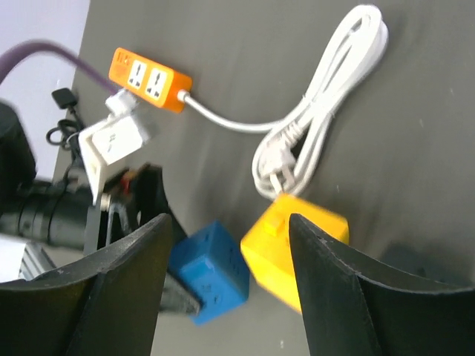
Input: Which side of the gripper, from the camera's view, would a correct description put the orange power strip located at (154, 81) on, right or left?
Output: left
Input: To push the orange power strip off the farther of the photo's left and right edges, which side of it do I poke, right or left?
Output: left
